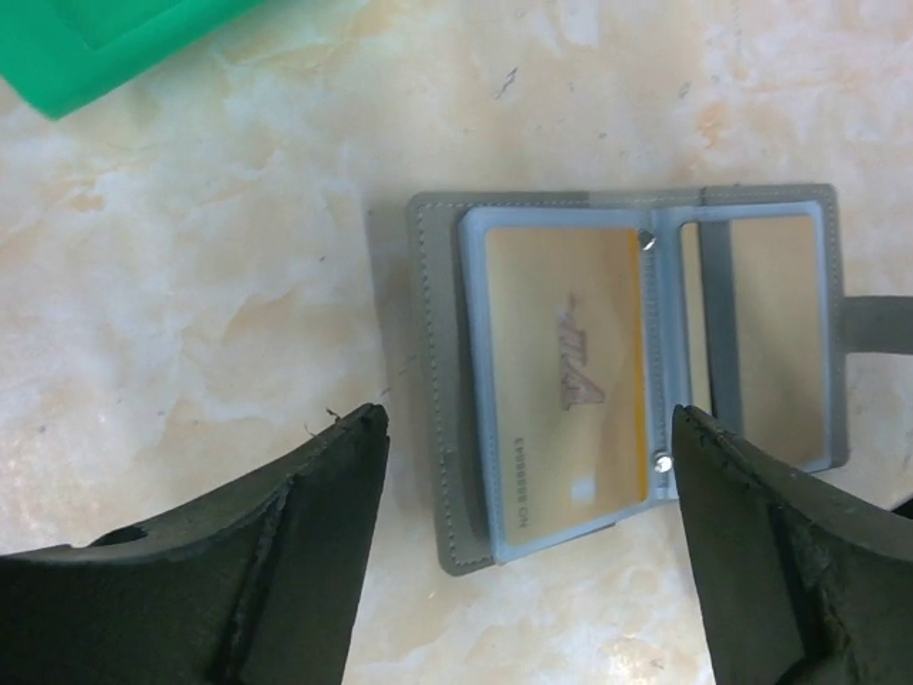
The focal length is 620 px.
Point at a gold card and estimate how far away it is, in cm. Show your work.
Position in the image: (565, 324)
Opposite edges: (561, 227), (574, 525)
Span in pixels = √((574 - 561)² + (525 - 227)²) = 298 px
Actual span ≈ 8.6 cm
Depth = focal length · actual span / span in pixels = 620 · 8.6 / 298 = 17.9 cm
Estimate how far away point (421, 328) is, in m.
0.18
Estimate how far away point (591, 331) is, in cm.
17.9
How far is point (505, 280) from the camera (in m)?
0.17
